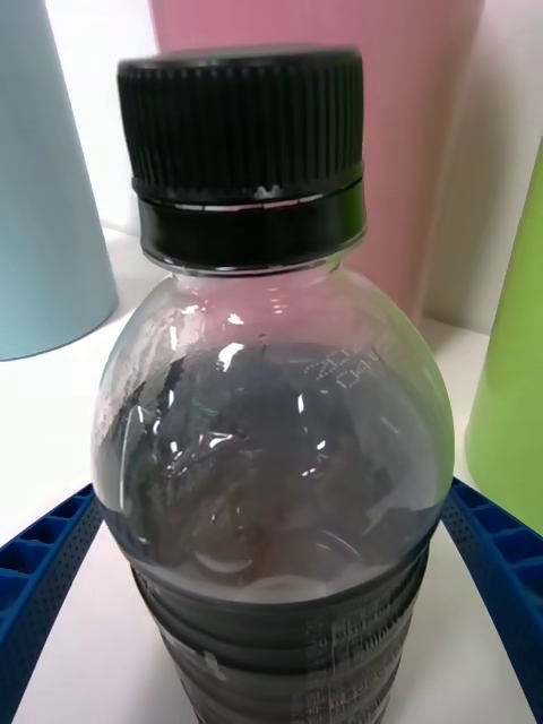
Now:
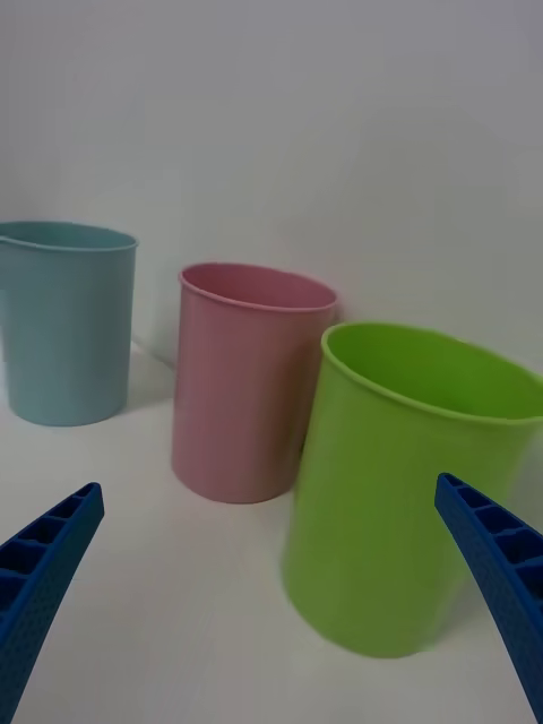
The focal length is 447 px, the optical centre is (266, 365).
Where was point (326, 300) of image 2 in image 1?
out of view
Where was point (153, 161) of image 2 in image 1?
out of view
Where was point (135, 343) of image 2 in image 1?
[109, 229]
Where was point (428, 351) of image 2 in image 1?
out of view
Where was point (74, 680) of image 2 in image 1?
out of view
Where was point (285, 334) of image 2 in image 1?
out of view
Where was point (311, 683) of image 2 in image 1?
out of view
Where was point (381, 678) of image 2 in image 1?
out of view
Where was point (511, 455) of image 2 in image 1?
out of view
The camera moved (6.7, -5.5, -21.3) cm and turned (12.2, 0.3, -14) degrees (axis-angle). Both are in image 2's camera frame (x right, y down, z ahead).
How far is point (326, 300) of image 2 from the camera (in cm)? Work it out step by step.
Same point in image 1: out of view, so can't triangulate
Estimated depth ≈ 48.2 cm
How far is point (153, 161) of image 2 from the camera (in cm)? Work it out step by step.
Same point in image 1: out of view, so can't triangulate
Estimated depth ≈ 66.2 cm
